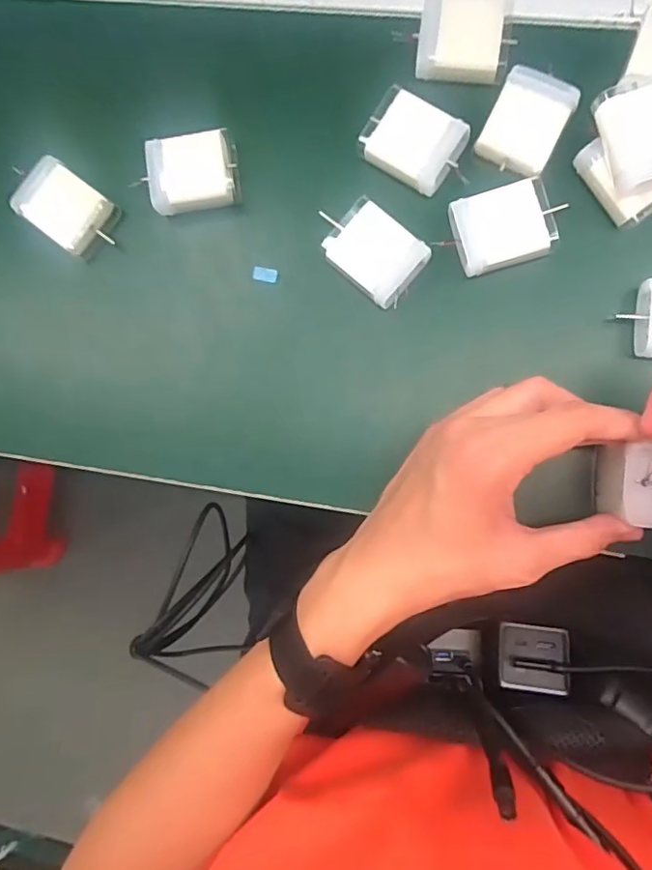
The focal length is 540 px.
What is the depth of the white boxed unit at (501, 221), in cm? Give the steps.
Edge pixels: (454, 241), (569, 205)
Actual size ~ 6.7 cm
Size in pixels = sqrt((569 - 454)**2 + (241 - 205)**2) = 121 px
Depth = focal length * actual size / size in pixels = 540 * 6.7 / 121 = 29.9 cm
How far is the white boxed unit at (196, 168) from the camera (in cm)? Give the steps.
Edge pixels: (143, 180), (236, 165)
Actual size ~ 5.7 cm
Size in pixels = sqrt((236 - 143)**2 + (180 - 165)**2) = 94 px
Depth = focal length * actual size / size in pixels = 540 * 5.7 / 94 = 32.7 cm
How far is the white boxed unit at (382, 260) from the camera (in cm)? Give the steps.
Edge pixels: (319, 211), (410, 284)
Actual size ~ 6.7 cm
Size in pixels = sqrt((410 - 319)**2 + (284 - 211)**2) = 117 px
Depth = focal length * actual size / size in pixels = 540 * 6.7 / 117 = 30.9 cm
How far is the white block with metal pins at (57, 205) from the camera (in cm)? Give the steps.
Edge pixels: (25, 175), (113, 244)
Actual size ~ 6.8 cm
Size in pixels = sqrt((113 - 25)**2 + (244 - 175)**2) = 112 px
Depth = focal length * actual size / size in pixels = 540 * 6.8 / 112 = 32.8 cm
